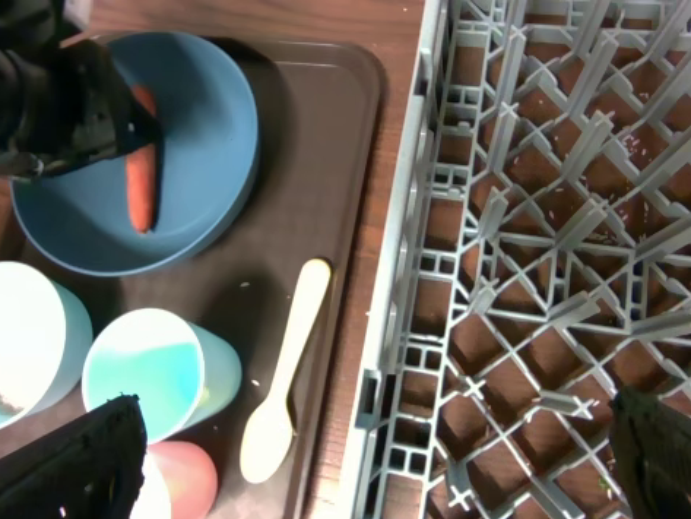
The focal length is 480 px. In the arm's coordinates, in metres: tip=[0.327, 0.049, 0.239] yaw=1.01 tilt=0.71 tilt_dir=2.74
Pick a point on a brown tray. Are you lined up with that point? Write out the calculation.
Brown tray: at (224, 290)
Spot straight below the gripper: (418, 406)
Offset right in the picture ≈ -0.148 m
Offset up in the picture ≈ 0.084 m
Picture right, in the arm's axes = (cos(yaw), sin(yaw)) = (cos(1.01), sin(1.01)) = (0.532, 0.847)
Picture up, in the arm's axes = (-sin(yaw), cos(yaw)) = (-0.847, 0.532)
Move = offset right · picture right + offset up · picture up = -0.148 · (0.532, 0.847) + 0.084 · (-0.847, 0.532) = (-0.150, -0.081) m
Goal = tip + move = (0.327, 0.049) + (-0.150, -0.081) = (0.177, -0.032) m
Length of the move = √((-0.150)² + (-0.081)²) = 0.170 m
Lined up (within 0.02 m)? 0.170 ≥ 0.02, so no
